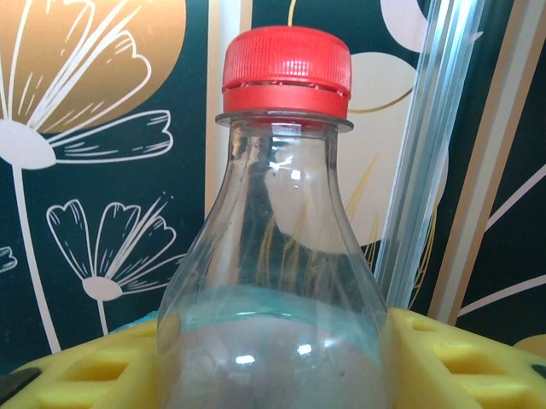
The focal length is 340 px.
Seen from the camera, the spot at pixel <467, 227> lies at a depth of 0.396 meters.
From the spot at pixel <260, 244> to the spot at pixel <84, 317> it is 0.401 meters.
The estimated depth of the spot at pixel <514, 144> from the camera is 0.339 meters.
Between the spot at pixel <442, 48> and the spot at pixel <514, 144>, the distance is 0.137 meters.
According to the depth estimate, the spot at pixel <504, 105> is 0.347 meters from the camera.
